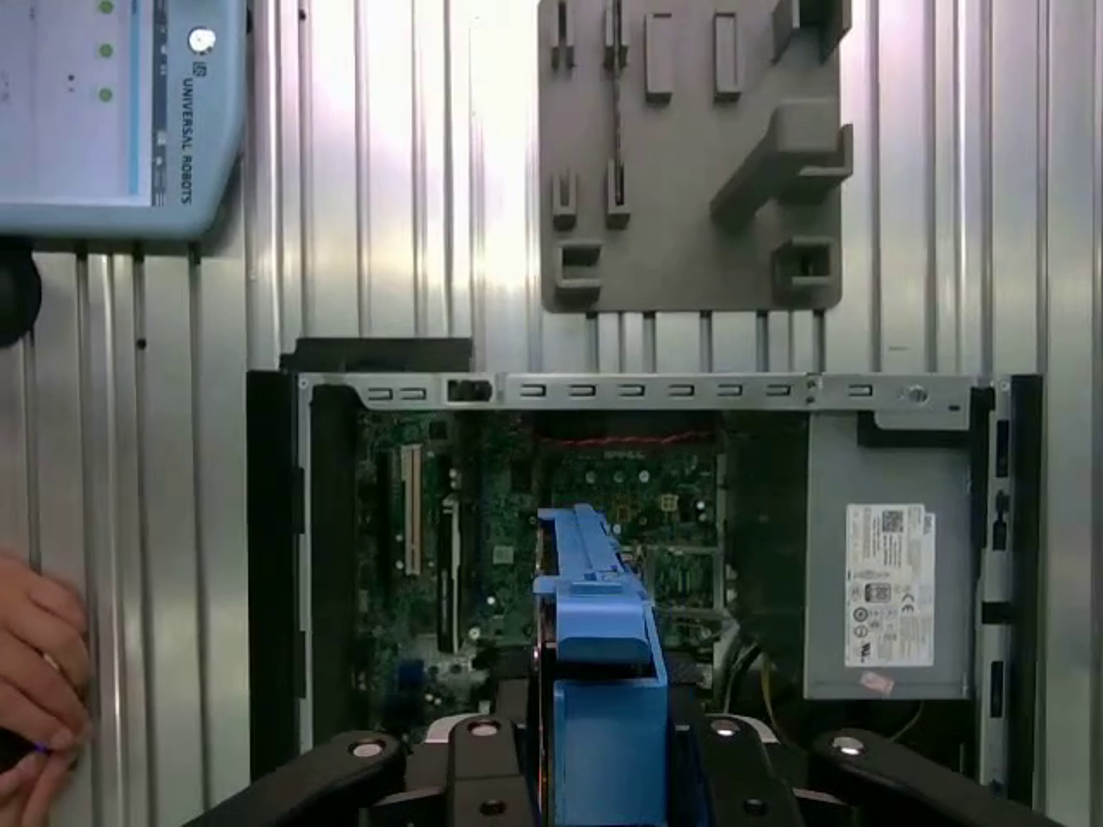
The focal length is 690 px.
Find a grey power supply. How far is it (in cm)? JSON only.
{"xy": [886, 552], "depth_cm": 32.3}
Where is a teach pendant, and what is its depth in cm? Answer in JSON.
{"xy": [105, 105], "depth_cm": 44.6}
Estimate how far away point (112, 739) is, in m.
0.49
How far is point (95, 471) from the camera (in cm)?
48.5
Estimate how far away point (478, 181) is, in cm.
48.1
